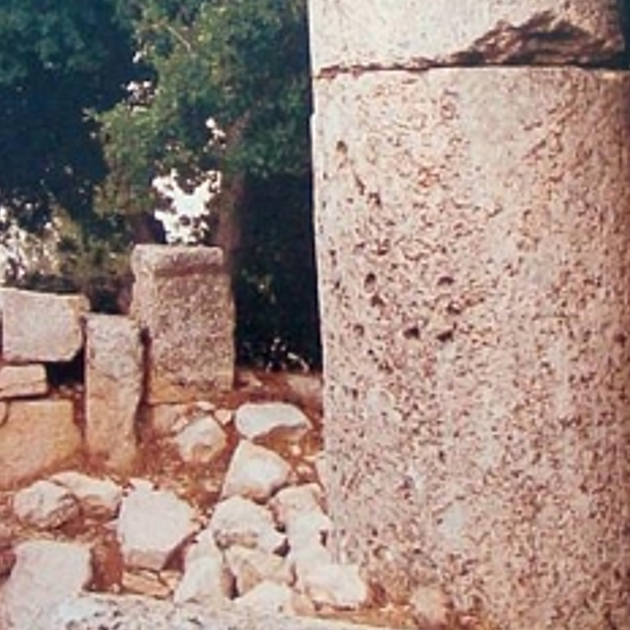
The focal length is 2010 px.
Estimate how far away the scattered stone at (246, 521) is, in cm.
1044.5
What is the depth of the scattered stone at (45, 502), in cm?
1127.3
